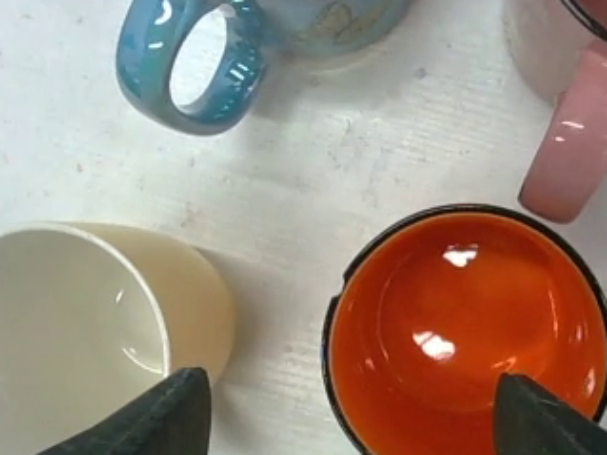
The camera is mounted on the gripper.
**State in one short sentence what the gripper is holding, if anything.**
The gripper doesn't appear to be holding anything; its fingers are apart.

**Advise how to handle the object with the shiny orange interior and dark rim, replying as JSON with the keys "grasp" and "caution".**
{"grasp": "pinch the rim with one finger inside and one outside", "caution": "grip gently, as the glazed surface may be slippery and could chip"}

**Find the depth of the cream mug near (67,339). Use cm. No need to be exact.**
30 cm.

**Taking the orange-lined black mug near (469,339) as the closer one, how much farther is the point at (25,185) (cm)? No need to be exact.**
5 cm.

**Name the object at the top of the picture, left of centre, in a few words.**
A blue mug with a handle

